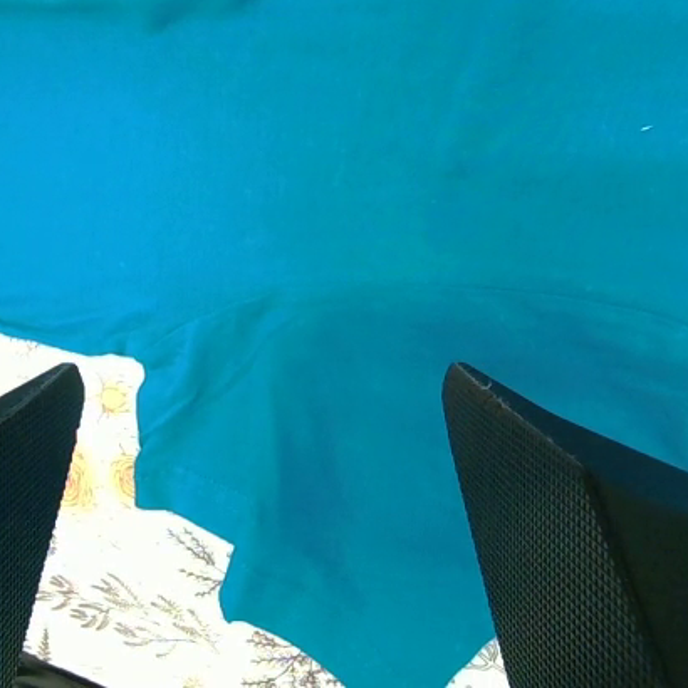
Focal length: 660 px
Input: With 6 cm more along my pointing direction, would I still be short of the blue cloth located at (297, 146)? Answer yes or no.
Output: Yes.
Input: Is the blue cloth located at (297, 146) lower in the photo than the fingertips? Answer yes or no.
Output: No.
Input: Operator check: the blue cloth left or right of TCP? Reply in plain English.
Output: Relative to my fingers, the blue cloth is on my right.
